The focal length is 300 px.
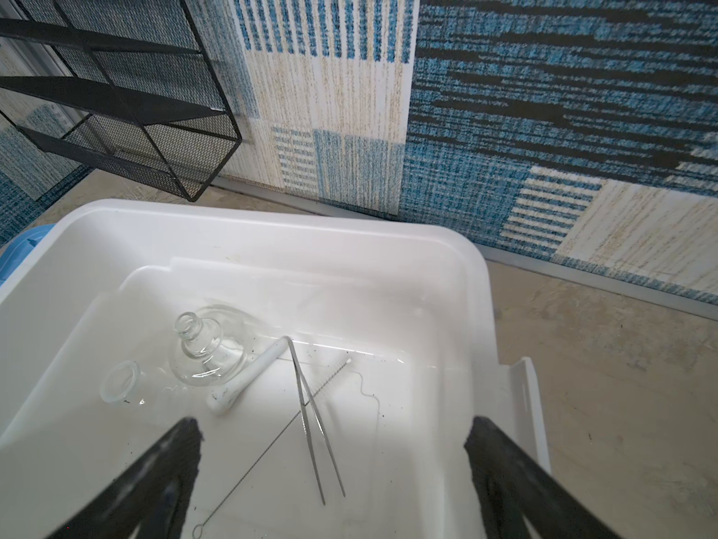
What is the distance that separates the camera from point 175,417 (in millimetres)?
301

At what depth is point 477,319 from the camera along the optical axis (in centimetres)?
17.3

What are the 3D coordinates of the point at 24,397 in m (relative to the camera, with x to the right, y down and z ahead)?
(-0.245, 0.088, 0.203)

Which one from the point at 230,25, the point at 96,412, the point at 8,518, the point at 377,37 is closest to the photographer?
the point at 8,518

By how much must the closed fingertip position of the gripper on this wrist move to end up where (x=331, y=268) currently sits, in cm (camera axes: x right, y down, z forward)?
(-1.3, -5.0, 13.9)

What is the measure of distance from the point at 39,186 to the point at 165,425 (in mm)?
557

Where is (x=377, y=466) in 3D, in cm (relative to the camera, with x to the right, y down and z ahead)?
(1.5, 16.7, 27.9)

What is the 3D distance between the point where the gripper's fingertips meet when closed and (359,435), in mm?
222

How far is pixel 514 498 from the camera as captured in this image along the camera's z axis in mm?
76

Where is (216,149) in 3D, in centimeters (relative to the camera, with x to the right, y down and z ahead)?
(-21.9, -17.1, 44.5)

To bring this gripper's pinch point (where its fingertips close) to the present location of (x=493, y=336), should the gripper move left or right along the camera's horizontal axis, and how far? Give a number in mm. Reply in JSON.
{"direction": "right", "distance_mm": 79}

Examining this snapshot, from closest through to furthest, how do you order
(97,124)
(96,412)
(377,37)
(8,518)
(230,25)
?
(8,518)
(96,412)
(377,37)
(230,25)
(97,124)

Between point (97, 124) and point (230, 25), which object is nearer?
point (230, 25)

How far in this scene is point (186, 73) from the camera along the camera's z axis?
15.80 inches

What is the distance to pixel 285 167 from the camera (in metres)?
0.47

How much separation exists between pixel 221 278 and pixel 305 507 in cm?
20.2

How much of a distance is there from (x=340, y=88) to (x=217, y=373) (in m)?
0.33

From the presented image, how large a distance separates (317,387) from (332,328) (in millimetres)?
63

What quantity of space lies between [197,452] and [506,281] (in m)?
0.38

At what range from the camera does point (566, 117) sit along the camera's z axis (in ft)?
0.99

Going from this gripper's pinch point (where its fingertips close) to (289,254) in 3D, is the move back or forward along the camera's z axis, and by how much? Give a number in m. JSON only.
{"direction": "forward", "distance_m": 0.136}

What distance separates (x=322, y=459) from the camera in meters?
0.28

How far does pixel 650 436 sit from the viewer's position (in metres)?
0.30

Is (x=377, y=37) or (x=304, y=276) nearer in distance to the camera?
(x=304, y=276)

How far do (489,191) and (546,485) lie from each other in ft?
1.18

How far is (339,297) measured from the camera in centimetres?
25.9
